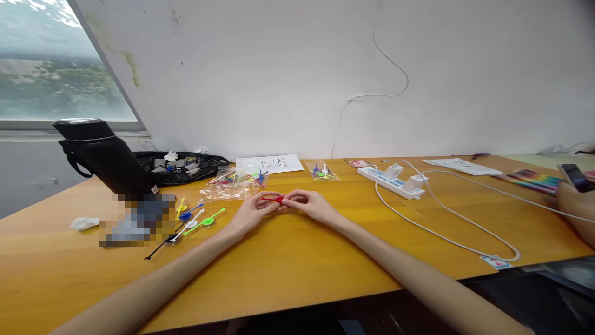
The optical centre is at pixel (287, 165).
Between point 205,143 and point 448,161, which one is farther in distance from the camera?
point 448,161

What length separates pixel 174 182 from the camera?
0.488m

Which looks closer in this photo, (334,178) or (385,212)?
(385,212)

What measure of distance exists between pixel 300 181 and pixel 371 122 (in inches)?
18.95

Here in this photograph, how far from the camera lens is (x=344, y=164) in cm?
70.1

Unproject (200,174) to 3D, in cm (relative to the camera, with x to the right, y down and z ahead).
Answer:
(-31.0, 4.3, 52.3)

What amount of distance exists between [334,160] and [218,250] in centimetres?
64.4

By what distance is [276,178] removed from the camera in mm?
548

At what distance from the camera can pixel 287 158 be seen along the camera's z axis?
679 millimetres

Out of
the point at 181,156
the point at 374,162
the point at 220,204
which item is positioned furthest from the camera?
the point at 374,162

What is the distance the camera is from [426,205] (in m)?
0.435

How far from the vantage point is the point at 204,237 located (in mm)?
318

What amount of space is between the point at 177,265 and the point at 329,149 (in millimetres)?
683

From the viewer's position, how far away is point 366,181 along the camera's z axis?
539mm

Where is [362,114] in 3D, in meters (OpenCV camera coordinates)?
(0.322, -0.293, 0.626)

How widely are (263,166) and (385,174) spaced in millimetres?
474

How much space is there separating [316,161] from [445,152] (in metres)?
0.810

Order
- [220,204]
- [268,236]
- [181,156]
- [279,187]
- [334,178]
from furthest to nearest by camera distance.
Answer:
[181,156]
[334,178]
[279,187]
[220,204]
[268,236]

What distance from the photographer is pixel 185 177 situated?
500 millimetres

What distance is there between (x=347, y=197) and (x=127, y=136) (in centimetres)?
99.1

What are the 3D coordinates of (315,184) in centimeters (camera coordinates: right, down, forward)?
(10.1, 8.7, 51.9)

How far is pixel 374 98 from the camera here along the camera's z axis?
593 mm
